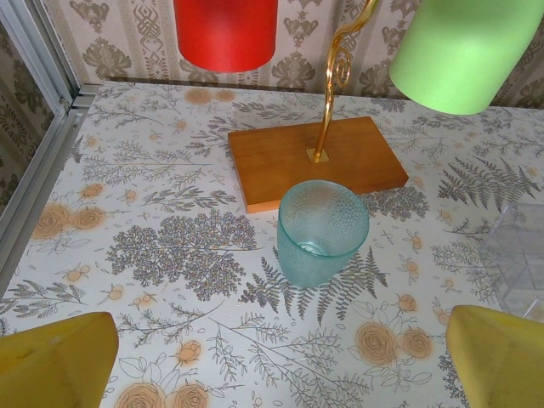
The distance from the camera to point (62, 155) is 43.4 centimeters.
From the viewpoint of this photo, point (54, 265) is 33.1 centimeters away.
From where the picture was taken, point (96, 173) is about 40.1 centimeters away.
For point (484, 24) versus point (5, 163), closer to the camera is point (484, 24).
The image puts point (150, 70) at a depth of 51.1 centimeters.
